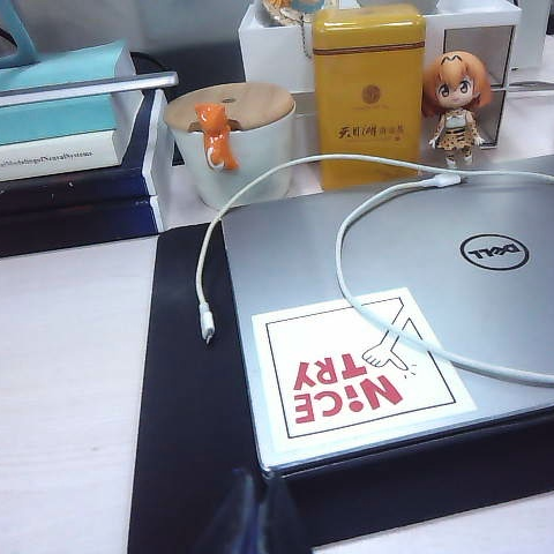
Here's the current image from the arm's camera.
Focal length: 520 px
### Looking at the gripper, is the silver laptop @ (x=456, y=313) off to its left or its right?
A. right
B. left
A.

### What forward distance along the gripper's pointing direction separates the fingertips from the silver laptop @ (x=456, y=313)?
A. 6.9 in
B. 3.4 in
A.

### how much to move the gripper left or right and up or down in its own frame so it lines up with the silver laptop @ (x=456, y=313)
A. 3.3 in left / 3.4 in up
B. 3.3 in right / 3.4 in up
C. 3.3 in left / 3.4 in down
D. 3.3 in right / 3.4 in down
D.

